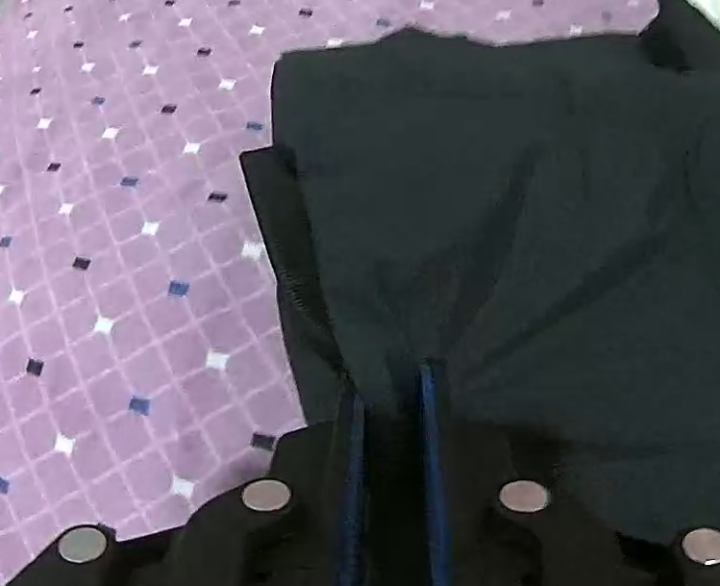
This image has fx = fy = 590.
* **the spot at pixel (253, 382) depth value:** 229 millimeters
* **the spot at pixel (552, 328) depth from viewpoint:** 156 millimeters
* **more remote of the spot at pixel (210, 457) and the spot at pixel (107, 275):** the spot at pixel (107, 275)
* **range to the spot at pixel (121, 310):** 246 millimeters
